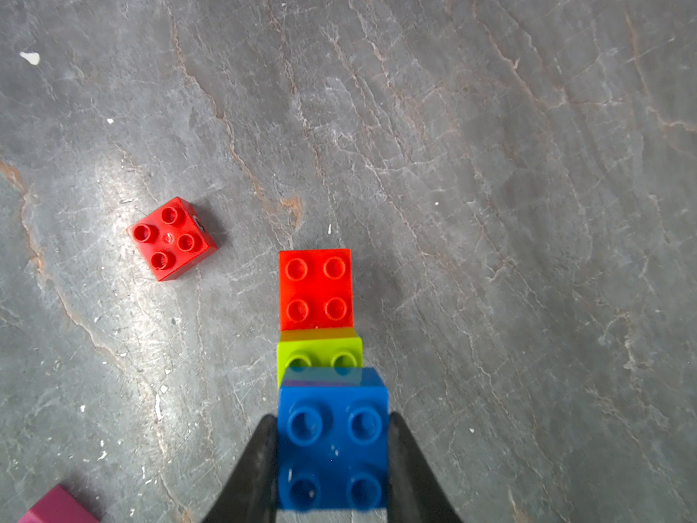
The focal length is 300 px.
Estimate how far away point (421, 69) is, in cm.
19.9
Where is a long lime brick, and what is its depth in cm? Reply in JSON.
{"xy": [331, 346], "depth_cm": 11.1}
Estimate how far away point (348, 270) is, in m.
0.132
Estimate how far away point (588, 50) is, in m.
0.211
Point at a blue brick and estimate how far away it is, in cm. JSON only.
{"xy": [331, 426], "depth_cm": 8.4}
